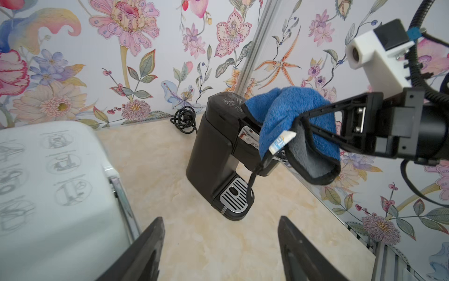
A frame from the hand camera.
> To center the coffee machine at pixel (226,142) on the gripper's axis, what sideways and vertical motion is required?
0.4 inches right / 2.4 inches down
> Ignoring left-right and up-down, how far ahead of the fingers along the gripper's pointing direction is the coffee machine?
around 8.4 inches
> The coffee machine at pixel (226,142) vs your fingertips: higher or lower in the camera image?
higher
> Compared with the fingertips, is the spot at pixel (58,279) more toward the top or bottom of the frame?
bottom
